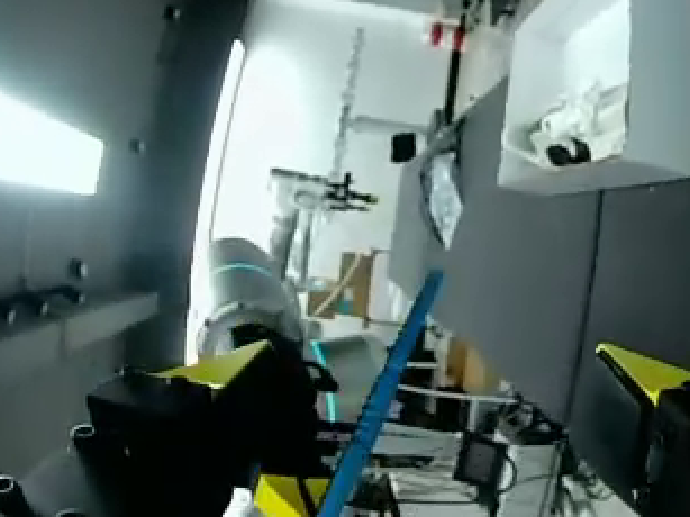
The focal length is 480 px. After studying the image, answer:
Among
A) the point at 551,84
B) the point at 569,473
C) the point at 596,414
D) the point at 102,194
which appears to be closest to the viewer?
the point at 596,414

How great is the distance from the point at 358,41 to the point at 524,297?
3789 millimetres

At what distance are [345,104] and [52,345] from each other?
312.1 centimetres

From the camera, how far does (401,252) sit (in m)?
2.484

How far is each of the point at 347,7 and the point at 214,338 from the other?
5179 millimetres

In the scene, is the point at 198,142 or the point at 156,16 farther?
the point at 198,142

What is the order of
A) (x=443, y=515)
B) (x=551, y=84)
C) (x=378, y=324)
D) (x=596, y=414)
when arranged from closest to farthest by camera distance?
(x=596, y=414) < (x=551, y=84) < (x=443, y=515) < (x=378, y=324)

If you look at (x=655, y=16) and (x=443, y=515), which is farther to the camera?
(x=443, y=515)

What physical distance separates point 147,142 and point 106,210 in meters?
0.980

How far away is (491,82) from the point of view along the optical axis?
3791mm

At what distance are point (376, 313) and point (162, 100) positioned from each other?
316.7cm

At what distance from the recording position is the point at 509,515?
179.8 cm

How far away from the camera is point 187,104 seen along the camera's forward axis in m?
4.717

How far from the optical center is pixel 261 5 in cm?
480.0

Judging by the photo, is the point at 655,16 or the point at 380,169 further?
the point at 380,169

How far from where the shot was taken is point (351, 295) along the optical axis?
4532 mm

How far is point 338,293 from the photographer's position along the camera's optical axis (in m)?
4.490

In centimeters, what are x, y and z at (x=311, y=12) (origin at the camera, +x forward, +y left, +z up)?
(477.5, 46.2, 267.8)

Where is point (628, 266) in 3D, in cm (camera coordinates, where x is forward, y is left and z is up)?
(51.3, -34.4, -1.9)

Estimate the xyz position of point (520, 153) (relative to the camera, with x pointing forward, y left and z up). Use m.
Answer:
(0.686, -0.269, 0.159)

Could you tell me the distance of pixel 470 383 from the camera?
2695 mm

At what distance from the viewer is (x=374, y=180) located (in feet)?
15.809

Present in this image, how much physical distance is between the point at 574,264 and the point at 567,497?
1.642 metres
